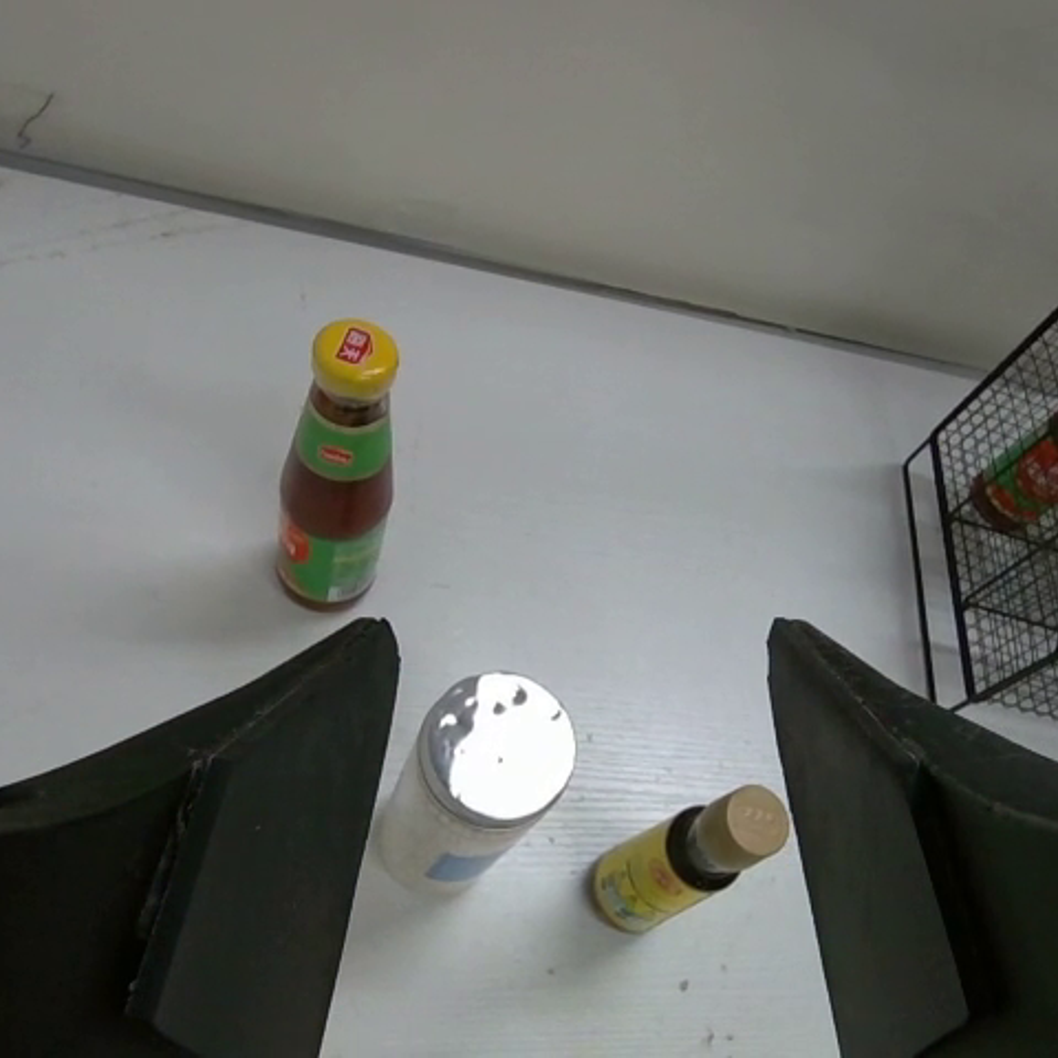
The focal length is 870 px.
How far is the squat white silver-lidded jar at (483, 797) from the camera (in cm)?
31.6
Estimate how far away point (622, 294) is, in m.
0.69
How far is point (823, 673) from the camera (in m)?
0.11
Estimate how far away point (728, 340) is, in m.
0.70
